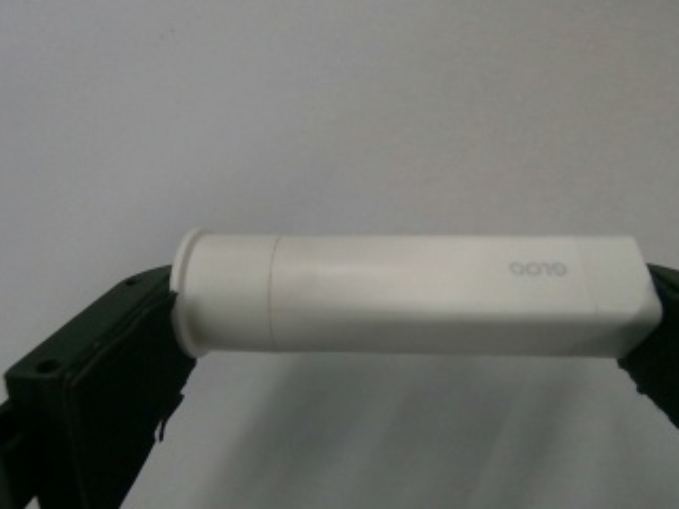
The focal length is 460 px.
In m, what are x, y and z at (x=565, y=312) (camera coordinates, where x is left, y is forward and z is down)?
(-0.036, 0.073, 0.009)

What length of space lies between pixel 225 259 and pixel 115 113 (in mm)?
153

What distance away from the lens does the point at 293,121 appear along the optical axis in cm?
18.4

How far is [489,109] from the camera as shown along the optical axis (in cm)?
17.6

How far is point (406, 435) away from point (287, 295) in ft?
0.21

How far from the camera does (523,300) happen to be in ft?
0.24

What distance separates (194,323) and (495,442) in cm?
8.3

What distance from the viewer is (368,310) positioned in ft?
0.25

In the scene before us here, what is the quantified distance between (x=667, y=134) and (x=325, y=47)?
141 mm

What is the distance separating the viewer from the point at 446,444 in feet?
0.39

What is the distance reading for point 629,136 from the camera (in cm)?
16.1

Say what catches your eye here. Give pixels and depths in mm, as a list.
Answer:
- tube [414, 293]: 75 mm

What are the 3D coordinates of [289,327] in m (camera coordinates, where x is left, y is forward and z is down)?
(0.008, 0.078, 0.012)

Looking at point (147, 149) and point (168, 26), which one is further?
point (168, 26)

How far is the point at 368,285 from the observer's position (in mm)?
76

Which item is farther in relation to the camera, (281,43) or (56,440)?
(281,43)

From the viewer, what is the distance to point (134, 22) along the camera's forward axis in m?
0.23

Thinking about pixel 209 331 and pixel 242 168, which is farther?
pixel 242 168
